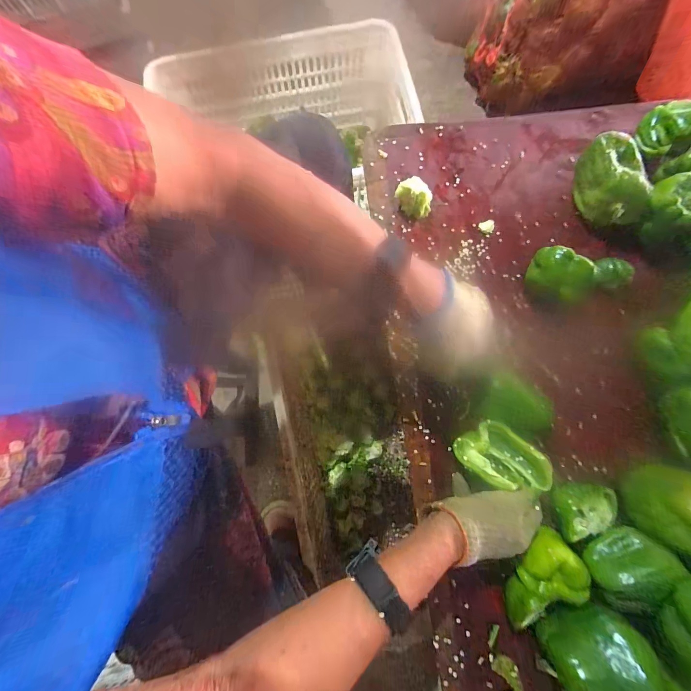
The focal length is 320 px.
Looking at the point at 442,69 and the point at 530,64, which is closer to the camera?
the point at 530,64

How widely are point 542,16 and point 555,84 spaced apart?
0.162 m

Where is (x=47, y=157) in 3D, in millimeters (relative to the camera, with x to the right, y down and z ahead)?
(-144, -91, 154)

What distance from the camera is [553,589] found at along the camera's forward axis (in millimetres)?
331

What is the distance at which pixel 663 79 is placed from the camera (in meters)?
0.778

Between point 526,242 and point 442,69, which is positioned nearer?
point 526,242

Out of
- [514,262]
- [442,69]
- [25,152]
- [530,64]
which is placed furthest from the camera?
[442,69]

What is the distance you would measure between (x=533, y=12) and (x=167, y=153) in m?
1.027

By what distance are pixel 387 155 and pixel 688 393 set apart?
496 mm

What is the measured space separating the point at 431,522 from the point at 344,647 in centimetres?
12.1

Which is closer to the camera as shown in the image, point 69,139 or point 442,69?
point 69,139

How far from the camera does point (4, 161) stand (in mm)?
145

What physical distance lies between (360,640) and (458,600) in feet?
0.622

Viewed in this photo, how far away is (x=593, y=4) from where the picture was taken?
0.701 meters

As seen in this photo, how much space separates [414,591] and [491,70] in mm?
1160

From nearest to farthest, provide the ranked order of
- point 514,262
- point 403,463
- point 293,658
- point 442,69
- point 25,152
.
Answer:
point 25,152
point 293,658
point 514,262
point 403,463
point 442,69

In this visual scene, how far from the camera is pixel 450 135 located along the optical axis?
50.5 centimetres

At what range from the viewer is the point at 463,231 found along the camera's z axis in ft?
1.537

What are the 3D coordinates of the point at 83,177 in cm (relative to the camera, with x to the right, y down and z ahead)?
(-13.9, -8.9, 17.0)

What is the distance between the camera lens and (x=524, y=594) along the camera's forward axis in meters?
0.337

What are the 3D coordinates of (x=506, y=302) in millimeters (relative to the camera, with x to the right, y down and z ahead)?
(222, -60, 441)

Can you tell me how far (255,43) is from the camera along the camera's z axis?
25.95 inches

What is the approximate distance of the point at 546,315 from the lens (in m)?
0.431
